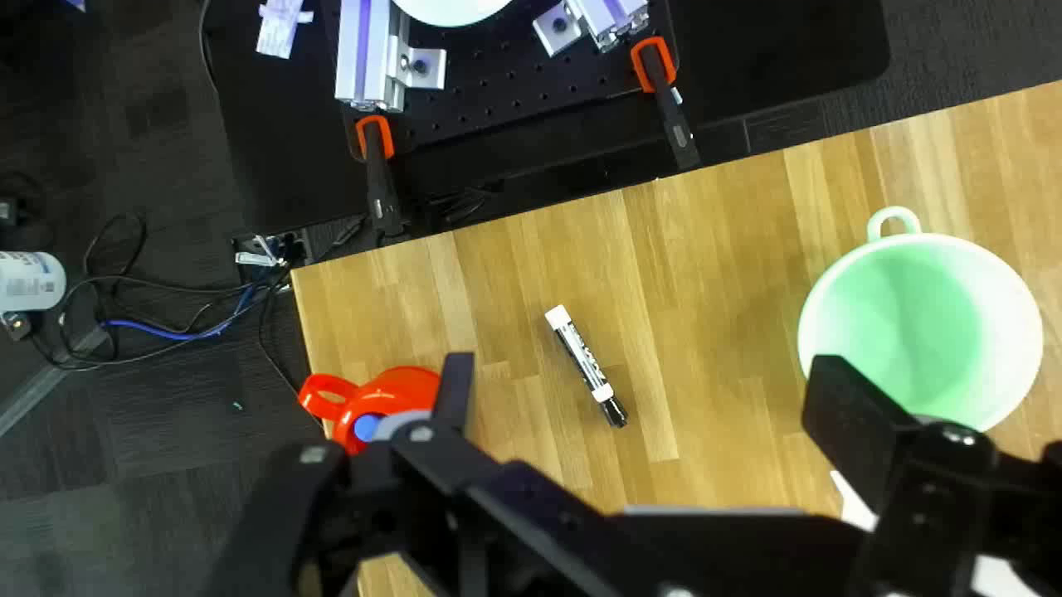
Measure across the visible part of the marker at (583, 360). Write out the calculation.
Physical size ≈ 12.1 cm
Opposite edges: (553, 309), (623, 425)
Size in pixels = sqrt((623 - 553)^2 + (425 - 309)^2) = 135 px
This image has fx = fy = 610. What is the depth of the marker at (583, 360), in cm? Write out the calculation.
Depth = focal length * physical size / size in pixels = 610 * 12.1 / 135 = 54.7 cm
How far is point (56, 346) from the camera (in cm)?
160.7
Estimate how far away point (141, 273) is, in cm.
152.7
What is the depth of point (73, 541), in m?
1.671
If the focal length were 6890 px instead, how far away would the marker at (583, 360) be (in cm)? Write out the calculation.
Depth = focal length * physical size / size in pixels = 6890 * 12.1 / 135 = 617.5 cm
